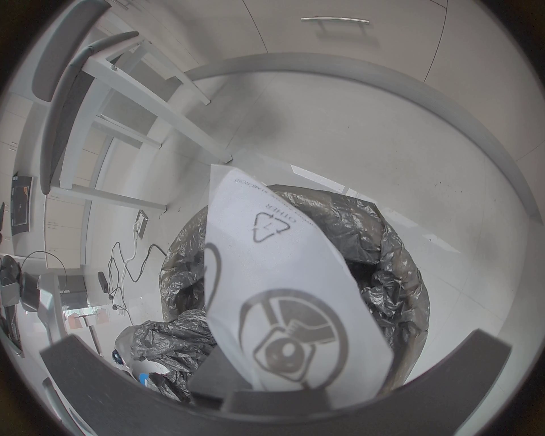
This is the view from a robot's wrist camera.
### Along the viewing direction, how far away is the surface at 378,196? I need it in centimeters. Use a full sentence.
Measured from the camera, the surface at 378,196 is 28.7 centimeters away.

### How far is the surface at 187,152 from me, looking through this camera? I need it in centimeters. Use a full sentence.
The estimated depth of the surface at 187,152 from the camera is 50.1 centimeters.

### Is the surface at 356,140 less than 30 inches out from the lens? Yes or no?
Yes.

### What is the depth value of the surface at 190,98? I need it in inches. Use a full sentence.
Seen from the camera, the surface at 190,98 lies at a depth of 23.1 inches.

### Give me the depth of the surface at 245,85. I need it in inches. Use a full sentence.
From where the picture was taken, the surface at 245,85 is about 18.3 inches away.

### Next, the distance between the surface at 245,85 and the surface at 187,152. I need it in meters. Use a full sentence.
Measured in 3D, the distance from the surface at 245,85 to the surface at 187,152 is 0.363 meters.

